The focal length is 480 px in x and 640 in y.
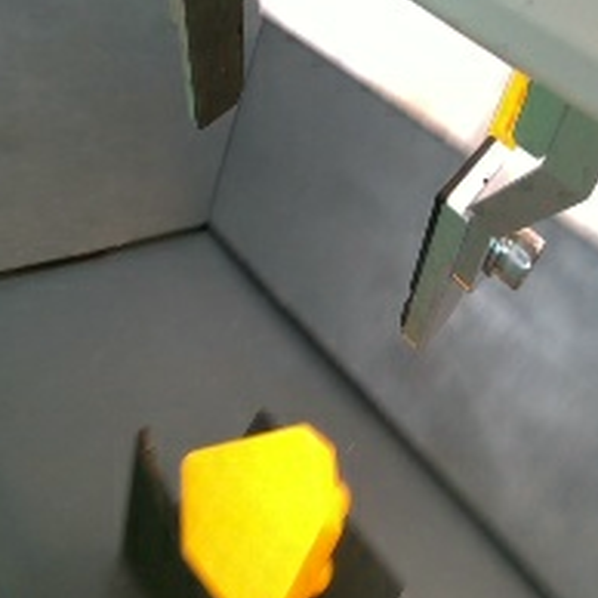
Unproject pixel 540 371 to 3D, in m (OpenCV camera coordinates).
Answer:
(0.194, 0.044, 0.395)

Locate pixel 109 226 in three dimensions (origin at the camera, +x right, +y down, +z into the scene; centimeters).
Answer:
(-17.4, -5.0, 43.6)

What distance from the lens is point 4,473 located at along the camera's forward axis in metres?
0.275

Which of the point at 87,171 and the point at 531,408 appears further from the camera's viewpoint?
the point at 87,171

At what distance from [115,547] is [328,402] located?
0.196 metres

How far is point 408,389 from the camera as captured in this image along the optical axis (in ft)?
1.355

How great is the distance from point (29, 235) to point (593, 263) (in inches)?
18.49

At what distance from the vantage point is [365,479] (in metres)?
0.370

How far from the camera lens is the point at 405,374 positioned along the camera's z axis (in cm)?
41.8

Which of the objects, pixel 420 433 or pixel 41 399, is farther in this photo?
pixel 420 433

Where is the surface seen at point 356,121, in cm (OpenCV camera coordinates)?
(6.0, -14.2, 51.5)

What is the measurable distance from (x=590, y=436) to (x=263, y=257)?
301 mm

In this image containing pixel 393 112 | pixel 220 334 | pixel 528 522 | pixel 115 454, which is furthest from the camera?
pixel 393 112

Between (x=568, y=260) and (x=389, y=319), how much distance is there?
6.07 inches

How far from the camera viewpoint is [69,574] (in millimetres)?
252

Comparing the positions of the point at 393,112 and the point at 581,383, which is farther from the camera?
the point at 393,112

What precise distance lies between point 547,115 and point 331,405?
339mm

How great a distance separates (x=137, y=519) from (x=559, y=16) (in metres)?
0.245

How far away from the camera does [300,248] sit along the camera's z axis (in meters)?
0.481

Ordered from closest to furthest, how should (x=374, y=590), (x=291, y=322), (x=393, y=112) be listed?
(x=374, y=590), (x=291, y=322), (x=393, y=112)

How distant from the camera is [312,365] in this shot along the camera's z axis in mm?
437

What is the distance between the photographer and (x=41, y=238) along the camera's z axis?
1.282 ft

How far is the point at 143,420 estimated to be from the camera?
13.13 inches
